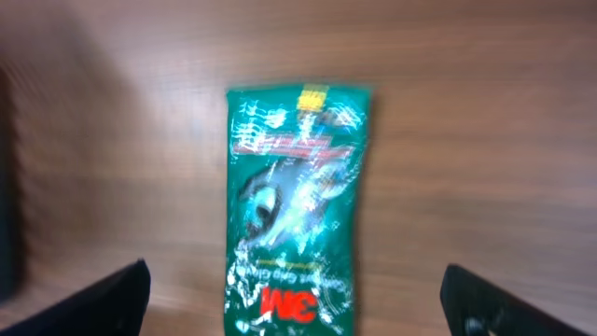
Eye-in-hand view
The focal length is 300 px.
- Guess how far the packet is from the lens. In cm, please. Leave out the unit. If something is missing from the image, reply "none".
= 29.0
